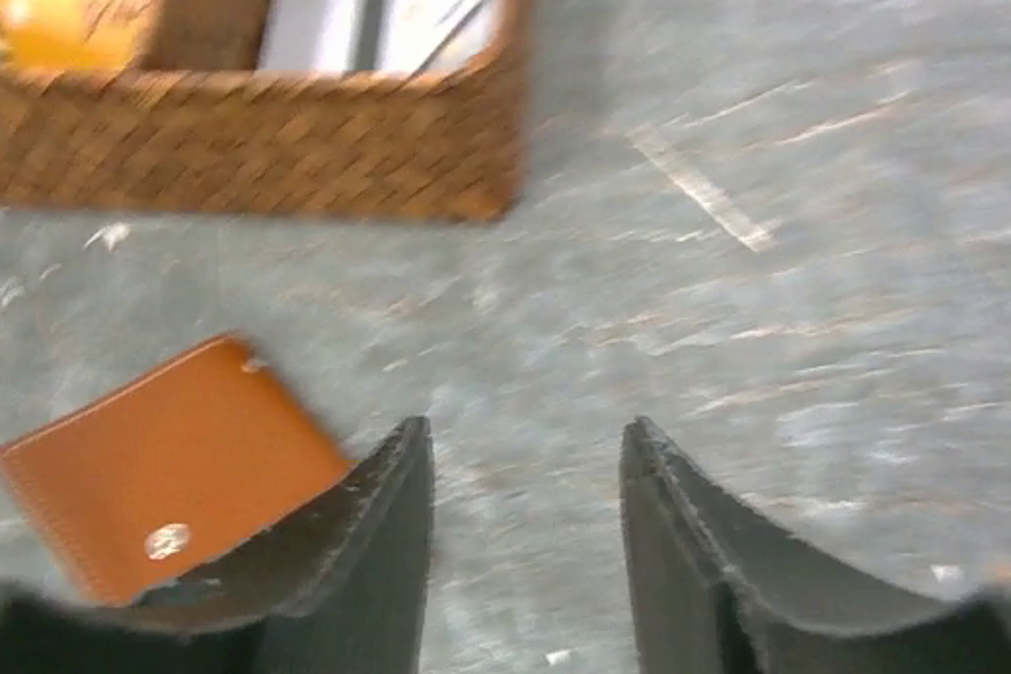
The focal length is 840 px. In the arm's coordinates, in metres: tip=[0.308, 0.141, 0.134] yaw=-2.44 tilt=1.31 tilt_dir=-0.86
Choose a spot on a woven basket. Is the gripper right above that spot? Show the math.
Woven basket: at (176, 135)
Where the gripper would land: (543, 554)
Offset right in the image: about -0.114 m
Offset up in the image: about 0.120 m
Image right, in the arm's axes = (cos(yaw), sin(yaw)) = (cos(-2.44), sin(-2.44)) = (-0.764, -0.645)
Image up, in the arm's axes = (-sin(yaw), cos(yaw)) = (0.645, -0.764)
Move = offset right * image right + offset up * image up = -0.114 * (-0.764, -0.645) + 0.120 * (0.645, -0.764) = (0.164, -0.018) m
Goal = tip + move = (0.308, 0.141) + (0.164, -0.018) = (0.472, 0.123) m
Length of the move = sqrt(0.164^2 + (-0.018)^2) = 0.165 m
Lined up (within 0.02 m)? 0.165 >= 0.02, so no
